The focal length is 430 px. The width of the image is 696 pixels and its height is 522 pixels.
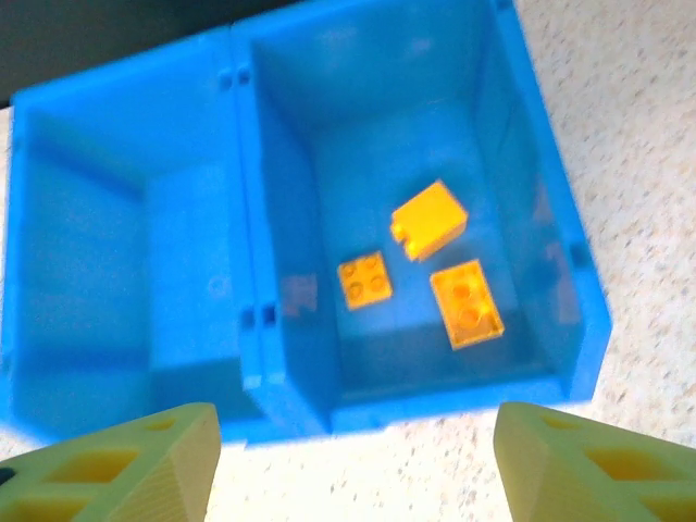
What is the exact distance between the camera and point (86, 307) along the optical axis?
284 mm

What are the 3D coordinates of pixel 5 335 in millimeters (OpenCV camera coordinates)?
(-191, 39, 234)

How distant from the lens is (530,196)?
0.221 m

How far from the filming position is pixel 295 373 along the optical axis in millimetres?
207

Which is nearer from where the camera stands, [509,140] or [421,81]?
[509,140]

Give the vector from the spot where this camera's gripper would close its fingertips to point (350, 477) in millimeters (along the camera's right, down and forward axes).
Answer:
(-1, 109, 193)

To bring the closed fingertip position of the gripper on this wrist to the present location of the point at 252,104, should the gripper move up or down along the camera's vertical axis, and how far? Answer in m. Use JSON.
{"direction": "up", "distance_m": 0.123}

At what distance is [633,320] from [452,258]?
12.1cm

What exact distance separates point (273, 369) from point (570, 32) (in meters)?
0.330

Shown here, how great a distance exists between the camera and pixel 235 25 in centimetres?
24.7

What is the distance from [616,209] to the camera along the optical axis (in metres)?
0.288

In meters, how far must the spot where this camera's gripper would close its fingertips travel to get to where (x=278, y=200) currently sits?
0.165

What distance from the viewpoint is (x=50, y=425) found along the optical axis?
242 mm

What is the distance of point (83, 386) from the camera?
0.268 meters

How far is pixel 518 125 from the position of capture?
21.7 cm

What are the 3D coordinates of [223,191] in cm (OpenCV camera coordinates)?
(-10.4, -6.1, 35.1)

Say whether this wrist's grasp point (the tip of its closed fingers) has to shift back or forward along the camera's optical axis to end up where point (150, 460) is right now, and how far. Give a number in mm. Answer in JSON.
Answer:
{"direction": "back", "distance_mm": 28}

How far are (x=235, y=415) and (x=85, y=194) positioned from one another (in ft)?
0.632

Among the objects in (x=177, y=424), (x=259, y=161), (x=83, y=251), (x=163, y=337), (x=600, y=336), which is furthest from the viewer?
(x=163, y=337)

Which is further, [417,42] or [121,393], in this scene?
[121,393]

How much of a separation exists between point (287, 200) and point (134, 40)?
264 millimetres

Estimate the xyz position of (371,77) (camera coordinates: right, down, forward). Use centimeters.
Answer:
(1.5, -12.8, 28.9)

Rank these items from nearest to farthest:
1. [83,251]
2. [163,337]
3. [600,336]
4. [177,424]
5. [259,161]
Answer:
[177,424] < [600,336] < [259,161] < [83,251] < [163,337]

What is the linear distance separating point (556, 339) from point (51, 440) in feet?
0.939

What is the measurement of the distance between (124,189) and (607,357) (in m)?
0.376

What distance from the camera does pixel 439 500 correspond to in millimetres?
272

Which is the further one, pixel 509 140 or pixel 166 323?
pixel 166 323
